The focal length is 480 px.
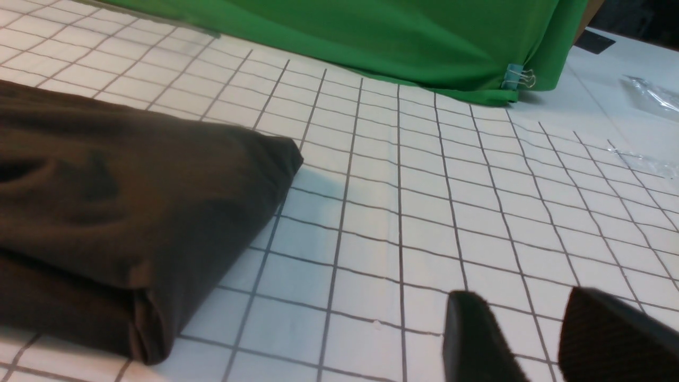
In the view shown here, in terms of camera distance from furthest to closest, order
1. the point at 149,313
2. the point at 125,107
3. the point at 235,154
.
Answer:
1. the point at 125,107
2. the point at 235,154
3. the point at 149,313

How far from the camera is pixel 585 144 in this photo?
641mm

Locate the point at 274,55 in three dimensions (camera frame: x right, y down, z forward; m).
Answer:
(-0.101, -0.194, 0.649)

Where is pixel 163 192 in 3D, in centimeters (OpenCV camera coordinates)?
(-10.5, -0.4, 27.1)

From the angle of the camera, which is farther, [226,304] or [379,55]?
[379,55]

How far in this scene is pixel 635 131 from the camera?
0.71 metres

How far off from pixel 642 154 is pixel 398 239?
450 millimetres

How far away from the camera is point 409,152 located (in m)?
0.51

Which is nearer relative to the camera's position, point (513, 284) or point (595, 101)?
point (513, 284)

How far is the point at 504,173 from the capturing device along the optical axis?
20.57 inches

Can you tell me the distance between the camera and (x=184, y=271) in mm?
245

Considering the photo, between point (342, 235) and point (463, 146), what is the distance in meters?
0.25

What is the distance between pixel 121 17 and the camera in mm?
631

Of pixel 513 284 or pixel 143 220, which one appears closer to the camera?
pixel 143 220

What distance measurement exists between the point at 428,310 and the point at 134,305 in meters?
0.18

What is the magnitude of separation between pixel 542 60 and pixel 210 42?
44.6 centimetres

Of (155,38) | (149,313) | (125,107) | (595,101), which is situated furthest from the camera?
(595,101)

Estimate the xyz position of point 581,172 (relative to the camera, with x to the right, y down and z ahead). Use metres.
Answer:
(0.272, -0.032, 0.567)

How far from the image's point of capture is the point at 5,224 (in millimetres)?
231

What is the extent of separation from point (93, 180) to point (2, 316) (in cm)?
7.8

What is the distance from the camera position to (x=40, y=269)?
232 mm

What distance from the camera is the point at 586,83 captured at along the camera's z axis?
867mm

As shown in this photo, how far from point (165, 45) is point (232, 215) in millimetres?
392
